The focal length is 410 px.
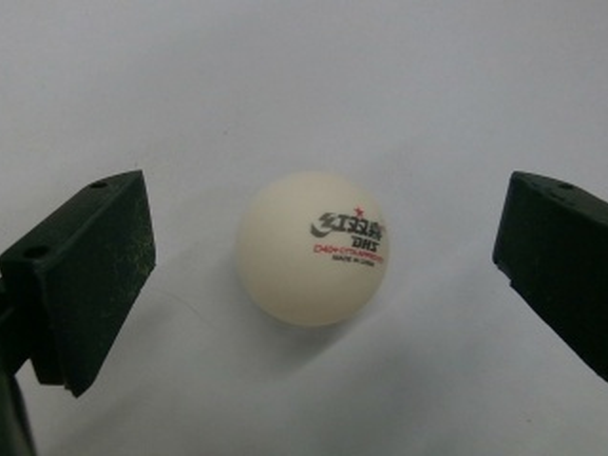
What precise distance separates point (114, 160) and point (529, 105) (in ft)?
0.483

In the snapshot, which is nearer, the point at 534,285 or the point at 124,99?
the point at 534,285

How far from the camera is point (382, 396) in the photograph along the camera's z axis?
0.116 metres

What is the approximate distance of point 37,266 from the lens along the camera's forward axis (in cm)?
6.2

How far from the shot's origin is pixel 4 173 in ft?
0.405

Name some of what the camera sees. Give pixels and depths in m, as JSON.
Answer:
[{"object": "table", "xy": [295, 65], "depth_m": 0.148}]

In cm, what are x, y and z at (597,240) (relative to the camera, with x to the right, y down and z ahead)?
(5.2, 0.2, 7.4)

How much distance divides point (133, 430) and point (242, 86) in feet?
0.363

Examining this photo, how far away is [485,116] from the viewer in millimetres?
150

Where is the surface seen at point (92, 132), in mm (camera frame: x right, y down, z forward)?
(-68, -31, 131)

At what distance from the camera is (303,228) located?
0.286 ft

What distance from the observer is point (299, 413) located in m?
0.112

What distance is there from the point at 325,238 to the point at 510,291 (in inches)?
3.00

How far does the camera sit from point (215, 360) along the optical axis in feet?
0.373

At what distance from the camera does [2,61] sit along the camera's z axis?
0.135m

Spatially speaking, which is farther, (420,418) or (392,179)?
(392,179)

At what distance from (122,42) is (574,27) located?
0.177 m

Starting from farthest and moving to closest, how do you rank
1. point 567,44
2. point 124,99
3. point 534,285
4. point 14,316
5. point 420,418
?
1. point 567,44
2. point 124,99
3. point 420,418
4. point 534,285
5. point 14,316
